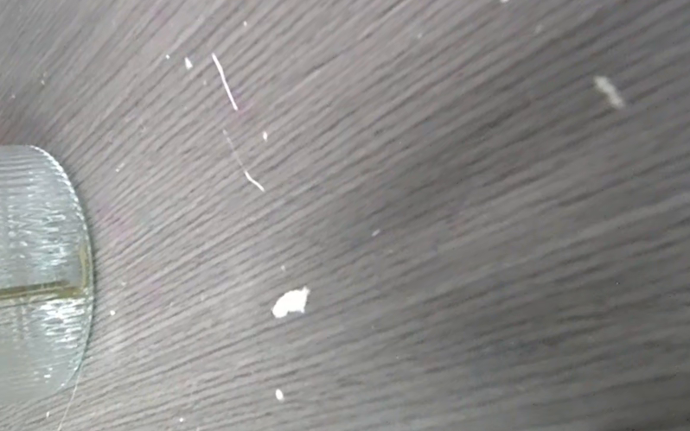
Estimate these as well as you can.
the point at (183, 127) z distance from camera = 16cm
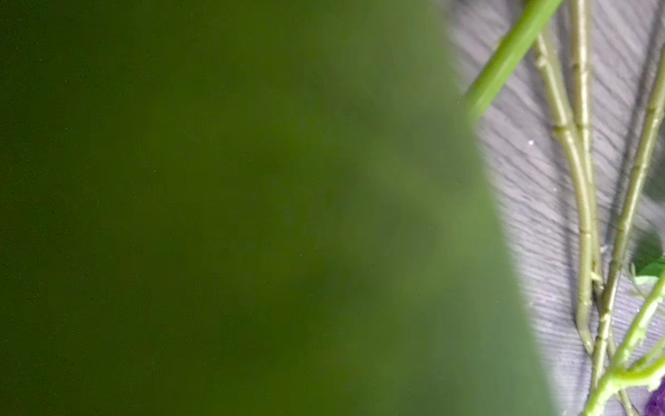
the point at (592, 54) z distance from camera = 8cm
